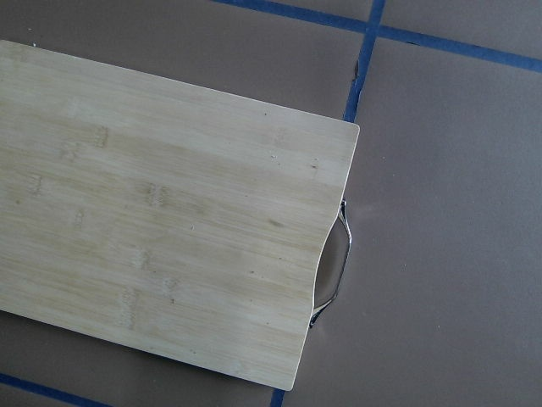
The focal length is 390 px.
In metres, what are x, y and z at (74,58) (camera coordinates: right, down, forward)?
(-0.180, -0.130, 0.356)

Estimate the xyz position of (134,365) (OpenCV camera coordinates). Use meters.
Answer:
(-0.129, 0.152, 0.367)

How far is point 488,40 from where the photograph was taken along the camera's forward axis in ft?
1.113

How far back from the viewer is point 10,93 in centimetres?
35.9

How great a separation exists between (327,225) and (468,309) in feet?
0.484

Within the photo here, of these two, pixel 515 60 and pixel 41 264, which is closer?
pixel 515 60

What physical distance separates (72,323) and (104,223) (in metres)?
0.099

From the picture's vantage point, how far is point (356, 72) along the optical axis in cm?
34.7

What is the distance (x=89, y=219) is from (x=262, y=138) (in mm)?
173

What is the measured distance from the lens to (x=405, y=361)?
35.3 cm

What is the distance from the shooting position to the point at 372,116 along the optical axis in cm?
34.7

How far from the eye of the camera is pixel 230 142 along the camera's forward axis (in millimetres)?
347

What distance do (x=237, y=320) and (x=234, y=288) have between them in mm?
29

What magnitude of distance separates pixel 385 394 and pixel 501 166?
22.8 cm

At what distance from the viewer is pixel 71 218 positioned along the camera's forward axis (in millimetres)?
356

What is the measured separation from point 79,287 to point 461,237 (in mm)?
348

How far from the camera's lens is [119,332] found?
0.358 meters

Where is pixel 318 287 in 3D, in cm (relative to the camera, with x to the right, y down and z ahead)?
(4.1, 7.7, 35.3)

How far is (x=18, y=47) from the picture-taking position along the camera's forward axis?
1.176 ft
